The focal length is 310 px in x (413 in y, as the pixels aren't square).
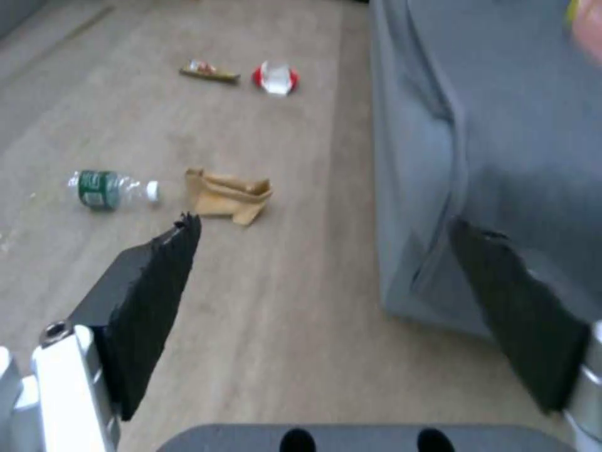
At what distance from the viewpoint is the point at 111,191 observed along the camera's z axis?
636 millimetres

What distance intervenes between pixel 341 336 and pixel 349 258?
14.4 centimetres

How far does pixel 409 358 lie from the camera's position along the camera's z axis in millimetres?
539

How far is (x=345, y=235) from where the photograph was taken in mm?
688

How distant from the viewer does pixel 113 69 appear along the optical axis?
1006mm

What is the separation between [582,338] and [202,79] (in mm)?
1103

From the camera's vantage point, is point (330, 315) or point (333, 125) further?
point (333, 125)

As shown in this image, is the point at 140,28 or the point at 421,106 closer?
the point at 421,106

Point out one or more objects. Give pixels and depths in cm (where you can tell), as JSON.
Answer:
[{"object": "clear bottle", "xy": [110, 189]}, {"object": "brown paper bag", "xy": [226, 197], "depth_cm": 66.9}, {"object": "red-and-white packet", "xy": [275, 76], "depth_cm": 100.1}]

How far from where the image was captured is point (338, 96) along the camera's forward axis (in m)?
1.047

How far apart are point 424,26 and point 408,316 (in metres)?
0.391

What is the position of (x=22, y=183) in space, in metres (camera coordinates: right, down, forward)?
(-0.630, -0.075, 0.680)

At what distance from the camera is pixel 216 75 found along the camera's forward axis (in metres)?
1.022

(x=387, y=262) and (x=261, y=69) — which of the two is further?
(x=261, y=69)

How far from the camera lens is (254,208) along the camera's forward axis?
2.210ft

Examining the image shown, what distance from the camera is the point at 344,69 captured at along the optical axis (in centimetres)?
117.2

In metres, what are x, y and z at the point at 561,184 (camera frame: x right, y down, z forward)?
(0.271, -0.034, 0.319)

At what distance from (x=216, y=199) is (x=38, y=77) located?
0.737 meters
